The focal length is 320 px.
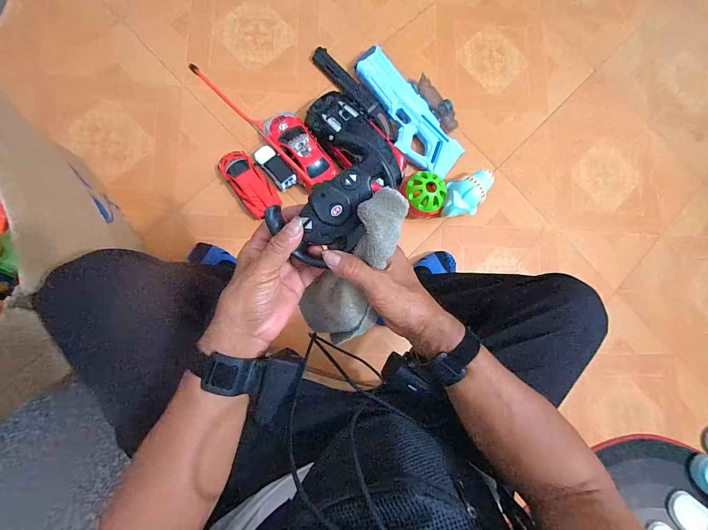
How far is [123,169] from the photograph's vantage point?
0.80m

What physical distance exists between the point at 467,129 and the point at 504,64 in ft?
0.82

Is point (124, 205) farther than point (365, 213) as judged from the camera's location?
Yes

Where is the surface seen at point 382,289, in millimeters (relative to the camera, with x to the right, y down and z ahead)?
(27, 24, 309)

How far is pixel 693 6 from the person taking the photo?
1189mm

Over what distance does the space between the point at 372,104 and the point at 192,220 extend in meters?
0.57

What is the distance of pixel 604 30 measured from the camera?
1013mm

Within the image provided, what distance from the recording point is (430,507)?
11.43 inches

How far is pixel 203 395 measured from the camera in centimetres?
29.7

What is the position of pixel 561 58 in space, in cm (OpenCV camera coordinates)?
(65.3, -64.8, 100.0)

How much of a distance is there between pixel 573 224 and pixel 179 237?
3.576 feet

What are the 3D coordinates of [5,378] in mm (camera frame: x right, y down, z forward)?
(-478, 156, 436)

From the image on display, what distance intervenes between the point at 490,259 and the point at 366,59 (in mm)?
647

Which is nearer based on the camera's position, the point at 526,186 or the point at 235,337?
the point at 235,337

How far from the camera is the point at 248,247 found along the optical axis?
33.9 cm

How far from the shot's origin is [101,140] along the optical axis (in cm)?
80.1

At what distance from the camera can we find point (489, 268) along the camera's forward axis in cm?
87.4

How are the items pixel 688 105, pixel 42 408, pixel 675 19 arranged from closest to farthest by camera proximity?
pixel 42 408, pixel 688 105, pixel 675 19

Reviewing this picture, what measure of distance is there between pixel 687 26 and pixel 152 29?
1851mm

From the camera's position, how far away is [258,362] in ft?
1.04

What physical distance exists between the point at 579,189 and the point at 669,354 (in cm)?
57.0

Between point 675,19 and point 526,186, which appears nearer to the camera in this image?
point 526,186

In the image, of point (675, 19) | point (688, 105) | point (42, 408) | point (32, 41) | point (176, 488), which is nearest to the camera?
point (176, 488)
